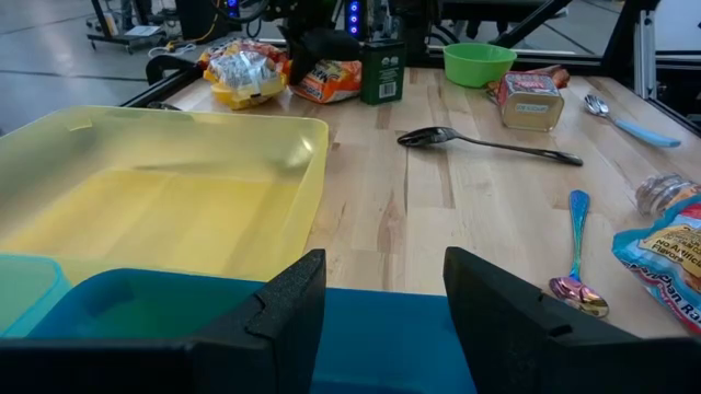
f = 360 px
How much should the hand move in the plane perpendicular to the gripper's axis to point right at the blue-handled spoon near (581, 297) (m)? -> Right 0.140 m, then down 0.084 m.
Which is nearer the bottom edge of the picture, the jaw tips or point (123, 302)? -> Point (123, 302).
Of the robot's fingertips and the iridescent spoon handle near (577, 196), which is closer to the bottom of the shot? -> The robot's fingertips.
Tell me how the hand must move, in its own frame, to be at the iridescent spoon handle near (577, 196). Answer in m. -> Right 0.203 m, then down 0.055 m, then forward 0.222 m.
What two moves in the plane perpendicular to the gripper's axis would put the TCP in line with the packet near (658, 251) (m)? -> Right 0.187 m, then down 0.053 m.
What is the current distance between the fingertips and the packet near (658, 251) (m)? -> 0.221 m.
